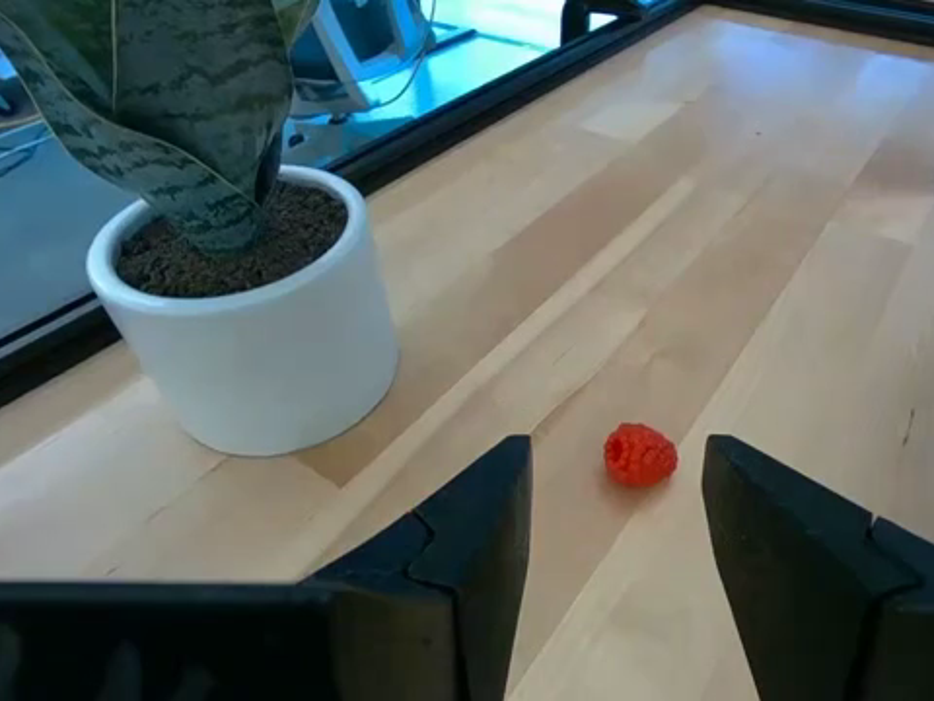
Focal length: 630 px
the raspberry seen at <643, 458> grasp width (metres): 0.026
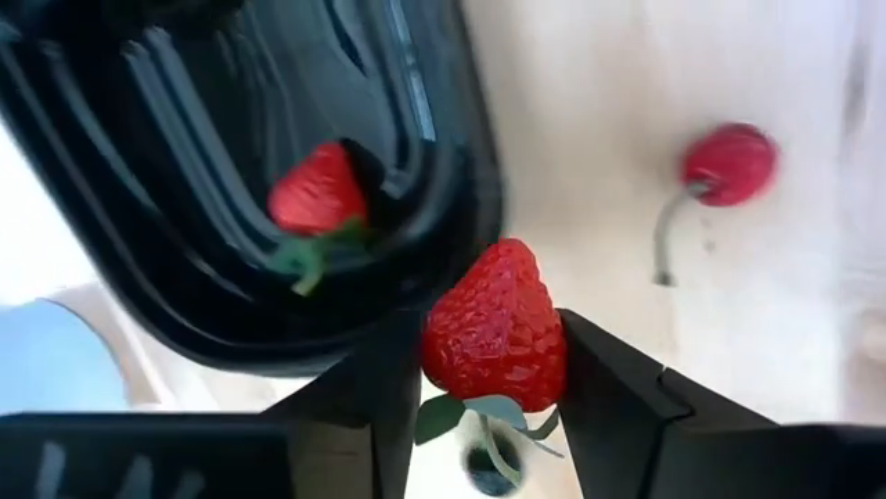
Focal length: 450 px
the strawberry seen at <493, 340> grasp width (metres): 0.026
